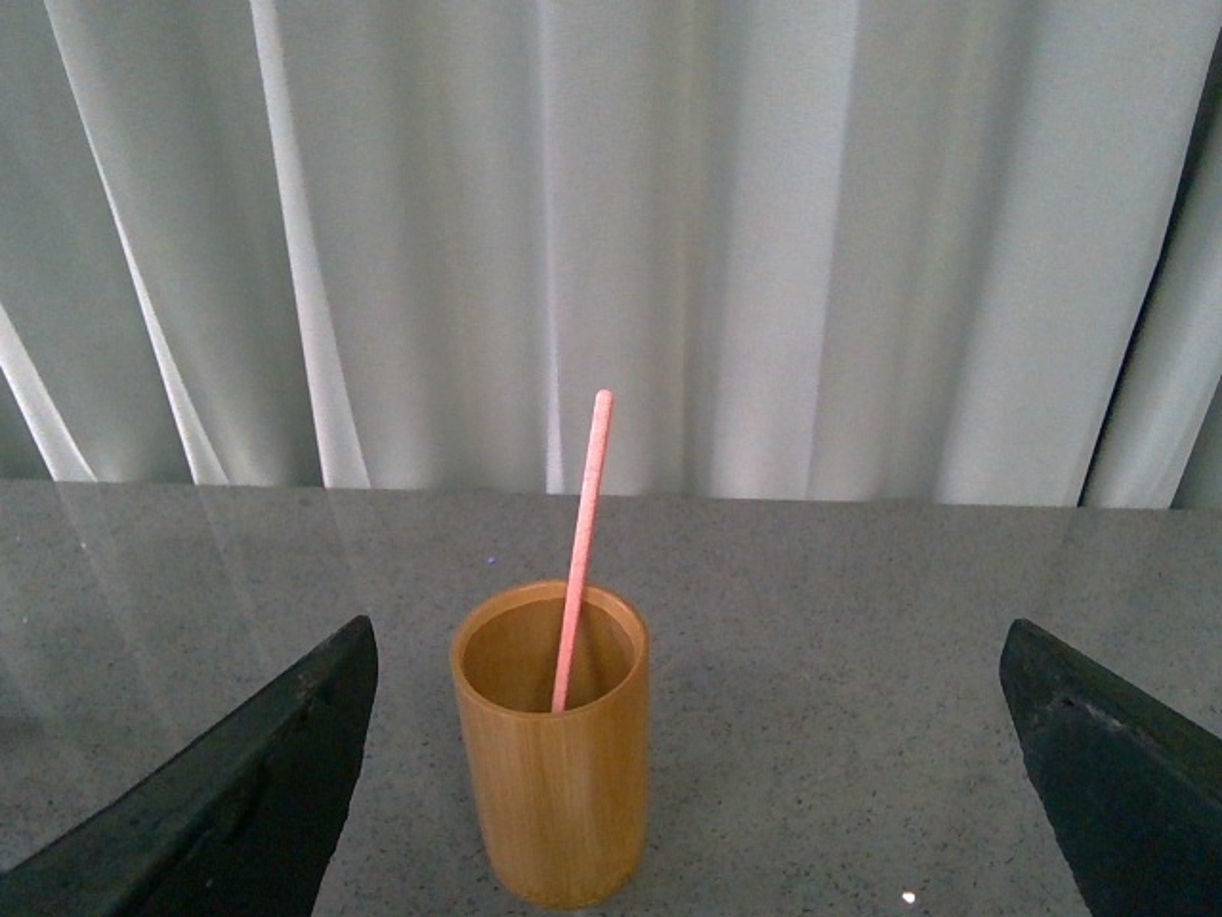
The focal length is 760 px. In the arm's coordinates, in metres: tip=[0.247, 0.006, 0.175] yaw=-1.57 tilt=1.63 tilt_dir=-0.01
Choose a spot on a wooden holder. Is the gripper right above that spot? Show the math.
Wooden holder: pixel (558, 778)
Spot straight below the gripper: below the image
Gap right in the image: about -0.033 m
Gap up in the image: about 0.132 m
Image right, in the arm's axes = (cos(yaw), sin(yaw)) = (cos(-1.57), sin(-1.57)) = (0.001, -1.000)
Image up, in the arm's axes = (-sin(yaw), cos(yaw)) = (1.000, 0.001)
Move = gap right * image right + gap up * image up = -0.033 * (0.001, -1.000) + 0.132 * (1.000, 0.001) = (0.132, 0.033) m
Target = tip + move = (0.247, 0.006) + (0.132, 0.033) = (0.379, 0.039) m
Distance to move = sqrt(0.132^2 + 0.033^2) = 0.136 m
Lined up (within 0.02 m)? 0.136 >= 0.02, so no
